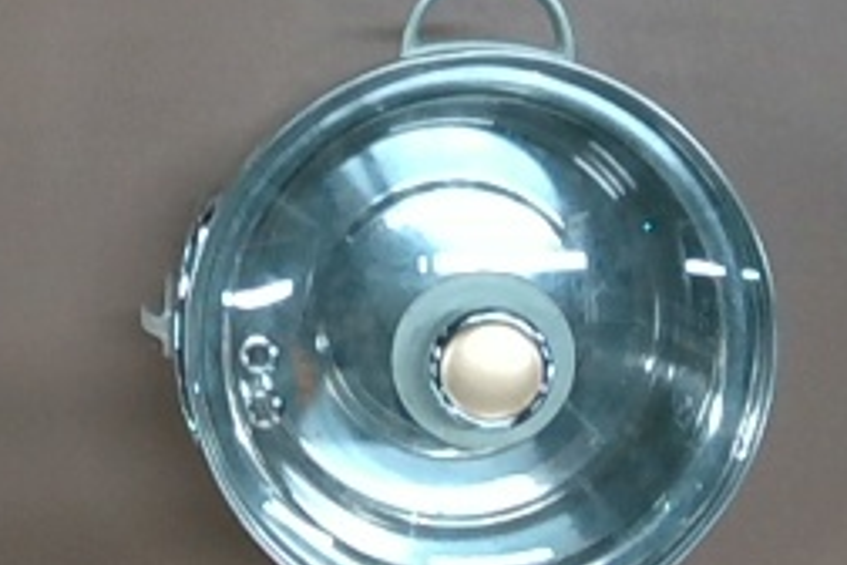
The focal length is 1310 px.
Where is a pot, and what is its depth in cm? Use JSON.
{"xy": [468, 334], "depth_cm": 48.2}
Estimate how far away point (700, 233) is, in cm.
55.2
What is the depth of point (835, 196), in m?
0.657
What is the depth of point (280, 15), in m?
0.659
